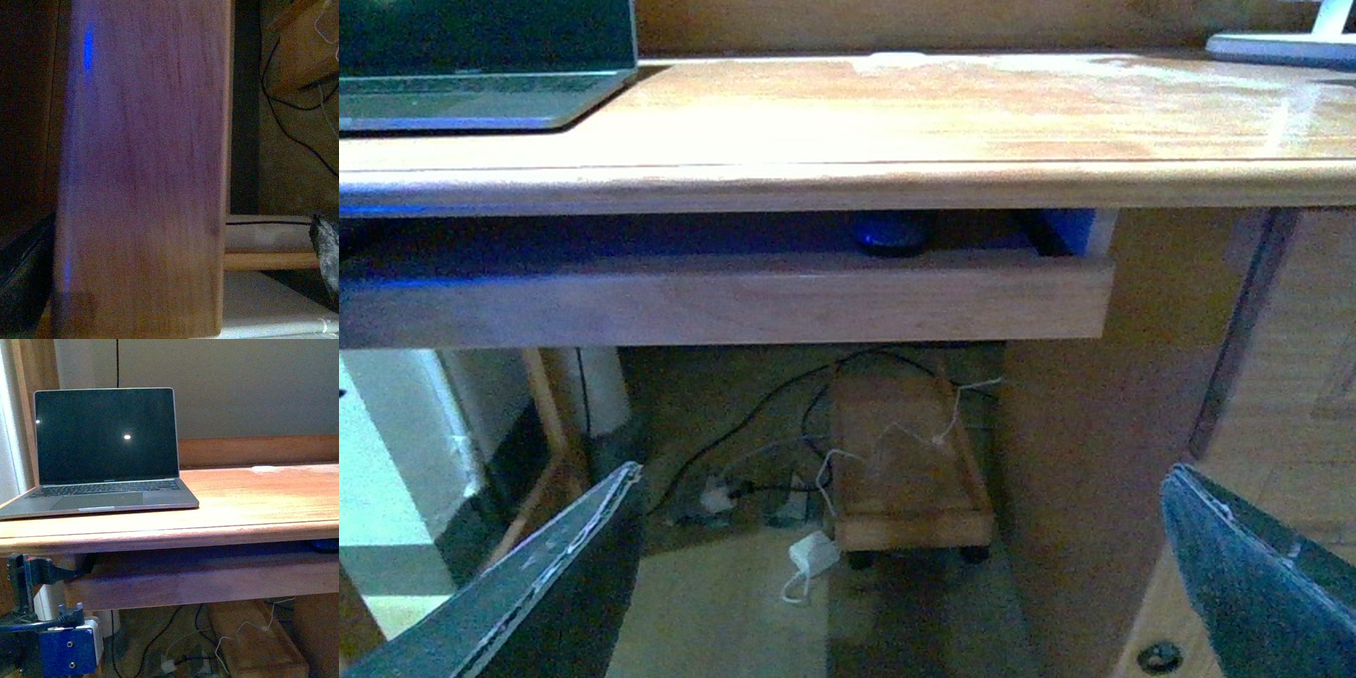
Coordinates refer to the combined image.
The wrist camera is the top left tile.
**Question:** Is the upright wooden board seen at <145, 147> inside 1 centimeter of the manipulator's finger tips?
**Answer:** Nope

